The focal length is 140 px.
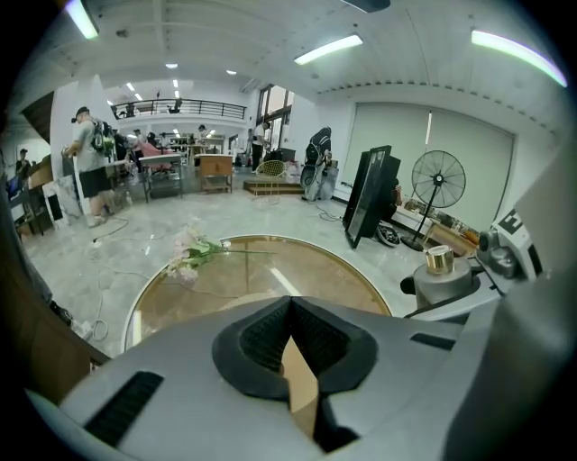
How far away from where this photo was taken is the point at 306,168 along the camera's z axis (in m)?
2.62

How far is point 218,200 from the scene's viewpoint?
6.971 feet

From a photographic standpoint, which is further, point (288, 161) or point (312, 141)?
point (288, 161)

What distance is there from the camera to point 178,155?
67.32 inches

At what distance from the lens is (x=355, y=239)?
1313 mm

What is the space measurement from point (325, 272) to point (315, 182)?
253.5 cm

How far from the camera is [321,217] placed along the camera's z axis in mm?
2045

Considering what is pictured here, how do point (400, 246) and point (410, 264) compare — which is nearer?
point (410, 264)

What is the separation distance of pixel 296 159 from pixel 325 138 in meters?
1.85

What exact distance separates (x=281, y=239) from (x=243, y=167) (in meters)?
6.55

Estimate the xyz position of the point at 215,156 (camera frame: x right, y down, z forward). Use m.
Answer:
(-1.306, -1.313, 2.065)

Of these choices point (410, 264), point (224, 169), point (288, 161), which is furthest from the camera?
point (288, 161)

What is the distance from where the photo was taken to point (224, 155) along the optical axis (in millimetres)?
2149

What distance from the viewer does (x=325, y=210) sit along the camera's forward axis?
242.9 centimetres

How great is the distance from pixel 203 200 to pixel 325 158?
7.878ft

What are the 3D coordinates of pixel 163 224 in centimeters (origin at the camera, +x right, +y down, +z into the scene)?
(-142.9, -6.3, 121.8)

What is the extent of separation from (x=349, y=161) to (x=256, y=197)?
7.969 feet

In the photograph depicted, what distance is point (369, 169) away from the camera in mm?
1234

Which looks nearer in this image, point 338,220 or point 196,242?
point 196,242

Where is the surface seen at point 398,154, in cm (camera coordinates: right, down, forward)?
(227.0, -159.5, 219.1)

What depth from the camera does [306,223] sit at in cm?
176.5

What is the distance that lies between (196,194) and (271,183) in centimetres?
162.8

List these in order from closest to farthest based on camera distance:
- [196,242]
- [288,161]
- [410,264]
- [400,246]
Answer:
1. [196,242]
2. [410,264]
3. [400,246]
4. [288,161]
